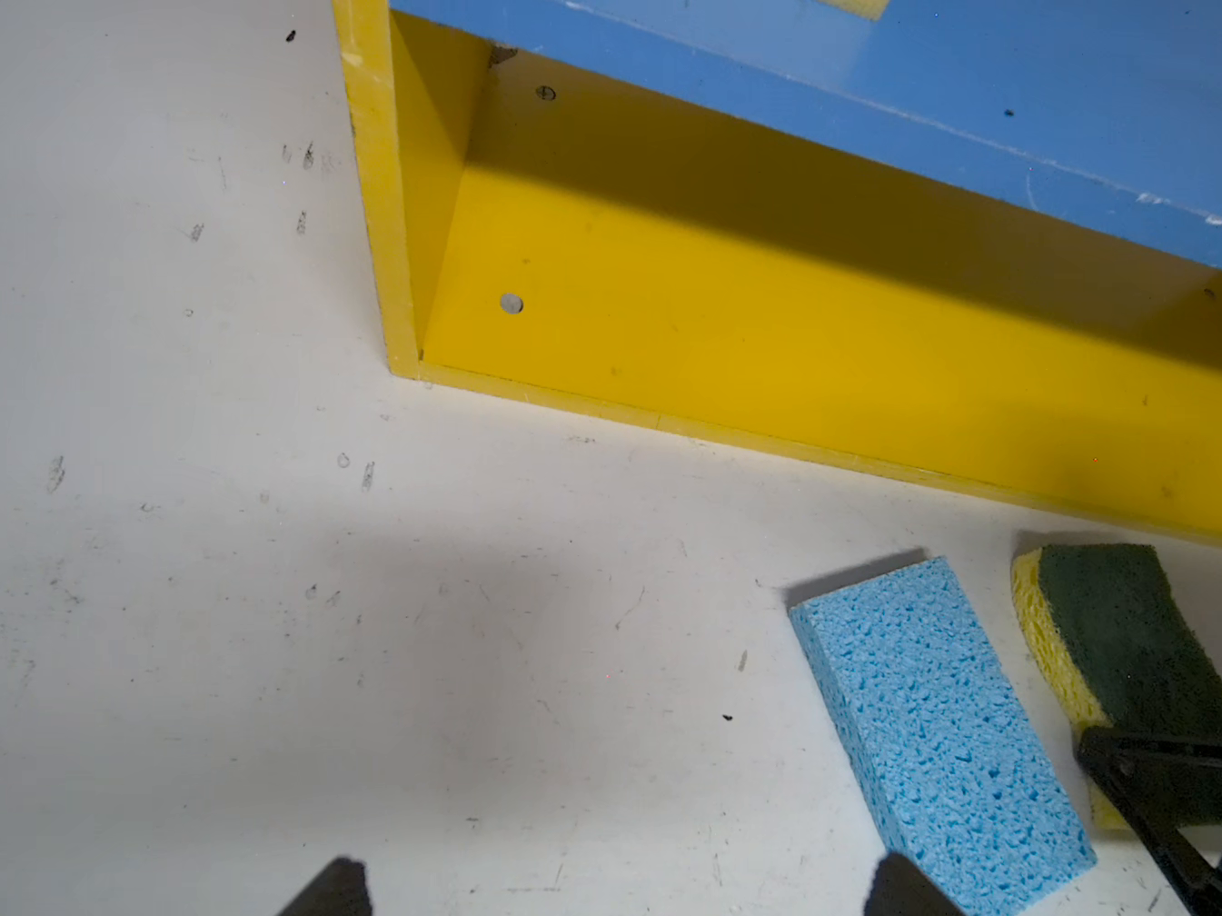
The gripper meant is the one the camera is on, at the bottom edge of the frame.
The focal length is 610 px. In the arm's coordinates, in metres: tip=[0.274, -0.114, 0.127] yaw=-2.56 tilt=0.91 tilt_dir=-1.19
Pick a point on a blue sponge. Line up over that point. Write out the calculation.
Blue sponge: at (972, 808)
Going straight down, the gripper lands at: (524, 851)
Error right in the picture ≈ 0.162 m
Error up in the picture ≈ 0.012 m
Picture right, in the arm's axes = (cos(yaw), sin(yaw)) = (cos(-2.56), sin(-2.56)) = (-0.836, -0.549)
Picture up, in the arm's axes = (-sin(yaw), cos(yaw)) = (0.549, -0.836)
Move = error right × picture right + error up × picture up = 0.162 × (-0.836, -0.549) + 0.012 × (0.549, -0.836) = (-0.129, -0.099) m
Target = tip + move = (0.274, -0.114) + (-0.129, -0.099) = (0.145, -0.213) m
Length of the move = √((-0.129)² + (-0.099)²) = 0.163 m
Lined up to begin with (within 0.02 m)? 0.163 ≥ 0.02, so no
